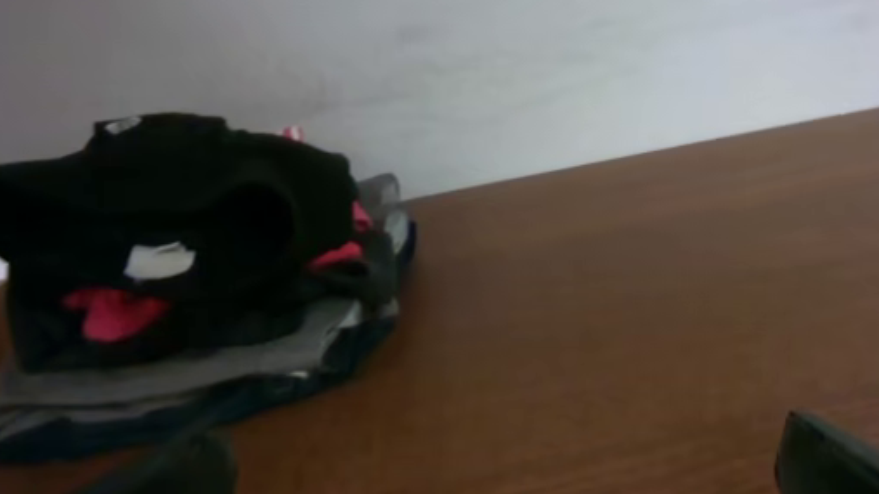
The estimated depth of the white tag at x=155, y=262 from the camera is 11.8 inches.
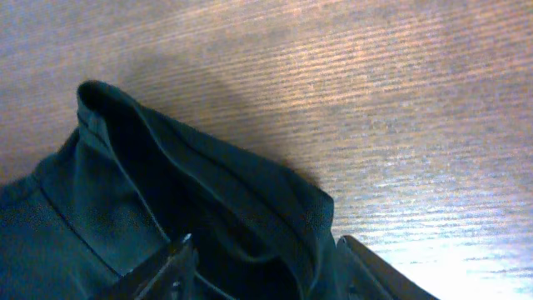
The estimated depth of the black garment at x=143, y=182 from the camera is 4.8 inches.
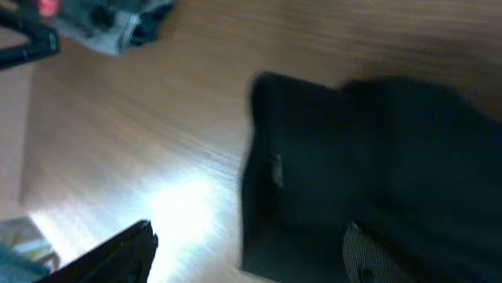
The estimated depth of the black garment at x=375, y=152 from the camera is 6.4 inches.
